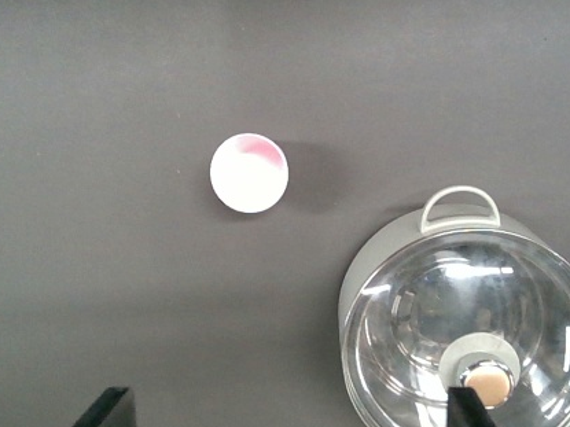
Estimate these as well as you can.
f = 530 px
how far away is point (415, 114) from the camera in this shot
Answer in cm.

57.0 centimeters.

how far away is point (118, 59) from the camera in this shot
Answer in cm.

59.2 centimeters.

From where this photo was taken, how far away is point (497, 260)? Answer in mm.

It's roughly 528 millimeters from the lens.

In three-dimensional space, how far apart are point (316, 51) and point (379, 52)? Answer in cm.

Somewhere around 6.7 centimeters.

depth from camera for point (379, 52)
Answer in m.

Looks like 0.563 meters.

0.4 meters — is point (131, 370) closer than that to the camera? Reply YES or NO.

NO

